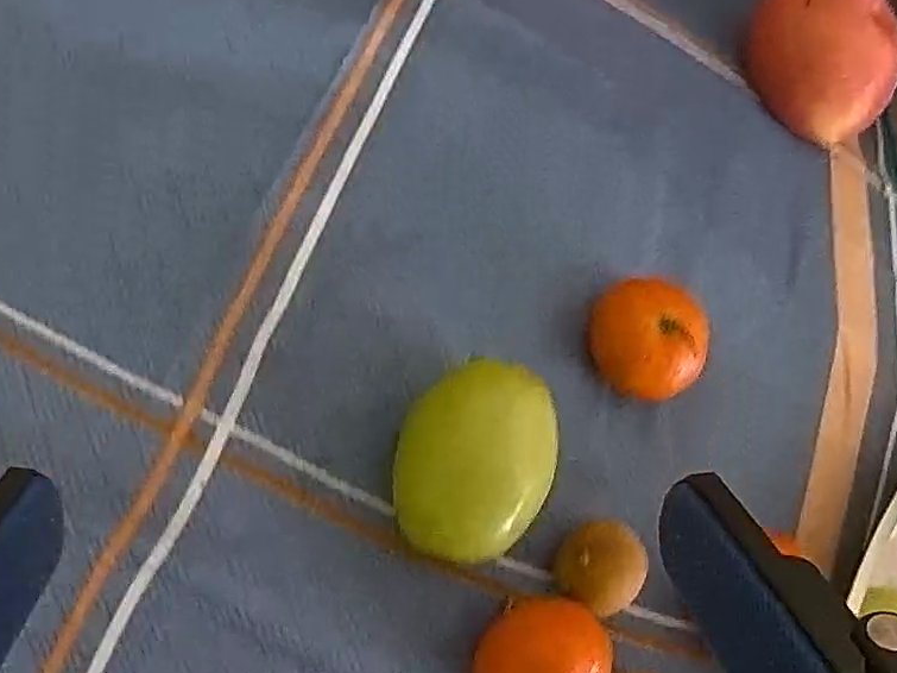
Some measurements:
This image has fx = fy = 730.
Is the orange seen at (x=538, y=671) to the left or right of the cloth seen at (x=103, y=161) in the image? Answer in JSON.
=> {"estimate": "right"}
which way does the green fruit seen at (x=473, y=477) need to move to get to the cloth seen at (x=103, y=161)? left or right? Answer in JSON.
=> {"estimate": "left"}
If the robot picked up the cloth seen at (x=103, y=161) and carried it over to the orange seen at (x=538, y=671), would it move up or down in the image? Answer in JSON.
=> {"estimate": "down"}
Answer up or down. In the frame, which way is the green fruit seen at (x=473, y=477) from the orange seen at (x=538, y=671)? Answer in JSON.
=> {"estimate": "up"}
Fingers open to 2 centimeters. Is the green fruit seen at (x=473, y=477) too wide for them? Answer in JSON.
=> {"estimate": true}
